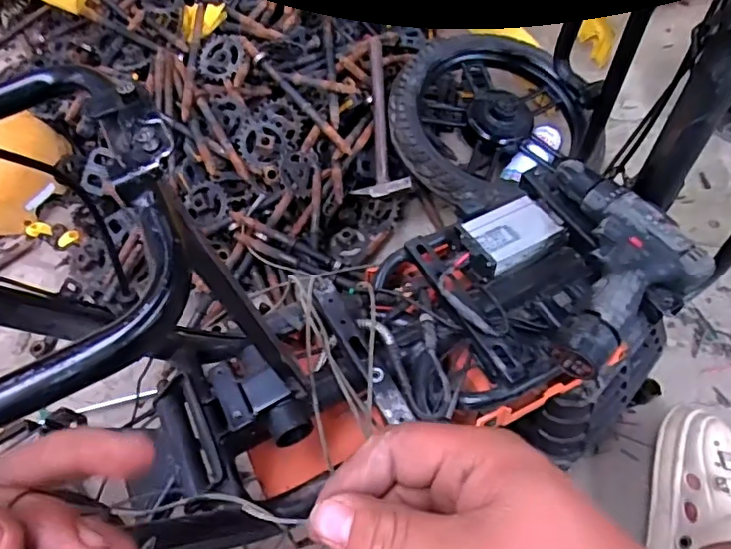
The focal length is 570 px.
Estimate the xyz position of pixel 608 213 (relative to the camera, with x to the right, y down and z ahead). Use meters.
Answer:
(0.260, -0.066, 0.624)

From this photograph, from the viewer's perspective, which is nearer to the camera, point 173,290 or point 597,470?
point 173,290

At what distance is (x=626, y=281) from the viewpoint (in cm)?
56.5

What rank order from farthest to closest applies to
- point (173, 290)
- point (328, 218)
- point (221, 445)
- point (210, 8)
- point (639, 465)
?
point (210, 8)
point (328, 218)
point (639, 465)
point (221, 445)
point (173, 290)

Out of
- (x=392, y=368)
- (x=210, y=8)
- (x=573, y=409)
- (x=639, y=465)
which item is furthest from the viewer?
(x=210, y=8)

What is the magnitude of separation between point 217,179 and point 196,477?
635 millimetres

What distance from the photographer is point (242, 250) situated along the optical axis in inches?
39.31

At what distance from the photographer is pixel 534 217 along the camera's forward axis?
2.269 ft

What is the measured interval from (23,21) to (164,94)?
2.430 feet

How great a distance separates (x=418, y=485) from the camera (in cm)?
22.2

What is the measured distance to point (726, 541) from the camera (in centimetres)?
69.1

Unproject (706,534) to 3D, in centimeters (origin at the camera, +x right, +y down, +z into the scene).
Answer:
(40.8, 31.1, 70.2)

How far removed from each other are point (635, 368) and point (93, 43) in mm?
1252

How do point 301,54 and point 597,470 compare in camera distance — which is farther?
point 301,54

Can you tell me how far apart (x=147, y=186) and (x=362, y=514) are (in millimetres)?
175

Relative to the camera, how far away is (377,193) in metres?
1.04

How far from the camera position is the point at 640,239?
596mm

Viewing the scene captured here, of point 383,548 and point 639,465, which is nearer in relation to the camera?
point 383,548

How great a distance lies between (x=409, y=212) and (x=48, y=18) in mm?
1132

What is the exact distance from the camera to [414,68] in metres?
1.08

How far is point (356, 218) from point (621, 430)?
1.872 feet

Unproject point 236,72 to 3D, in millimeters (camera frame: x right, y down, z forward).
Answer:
(-235, -368, 1039)

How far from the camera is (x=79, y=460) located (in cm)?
19.1
